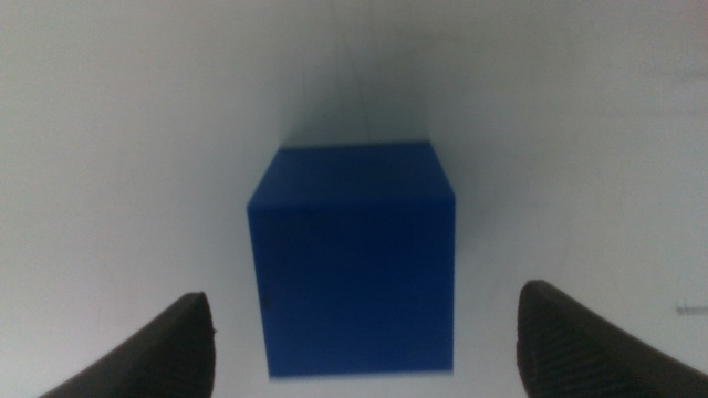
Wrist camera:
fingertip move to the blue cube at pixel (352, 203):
0.4 centimetres to the left; 2.7 centimetres up; 1.3 centimetres forward
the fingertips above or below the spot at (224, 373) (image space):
above
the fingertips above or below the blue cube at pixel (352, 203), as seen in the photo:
below
